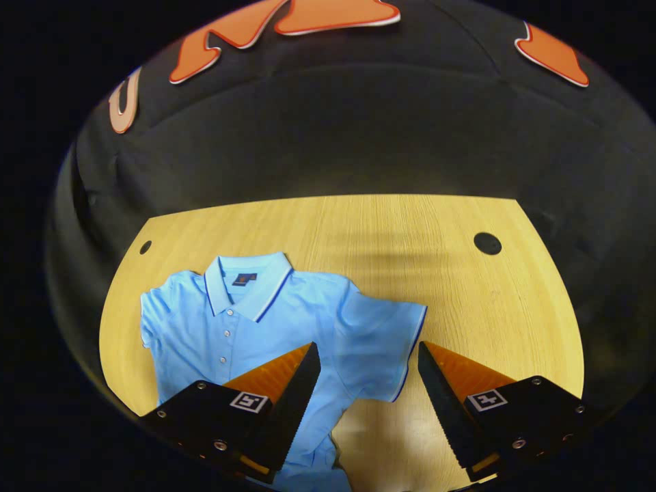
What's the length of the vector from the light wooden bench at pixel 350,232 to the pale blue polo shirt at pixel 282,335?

21.5 centimetres

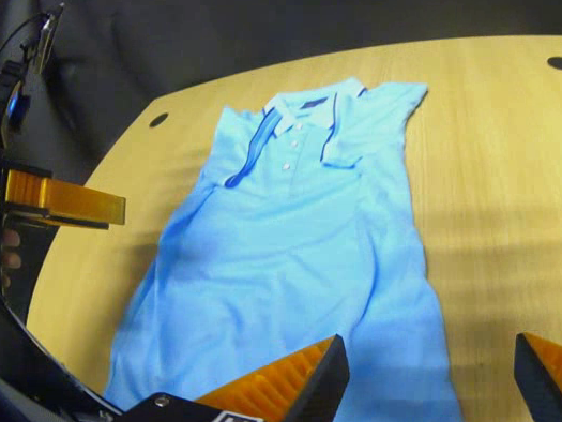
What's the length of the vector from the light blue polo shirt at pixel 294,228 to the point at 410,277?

13.2 centimetres

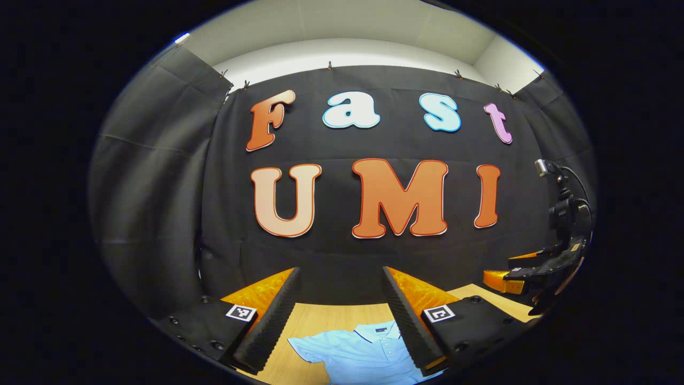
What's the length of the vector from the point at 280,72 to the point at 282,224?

107.3 centimetres

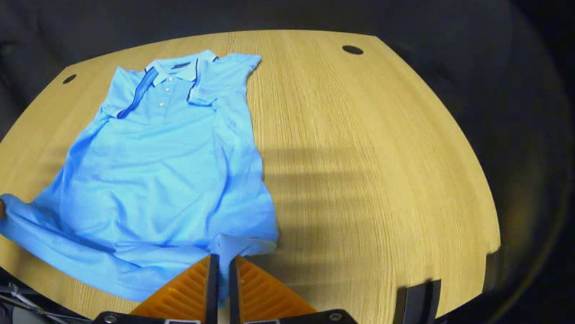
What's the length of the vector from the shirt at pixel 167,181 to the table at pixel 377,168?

26.0 centimetres

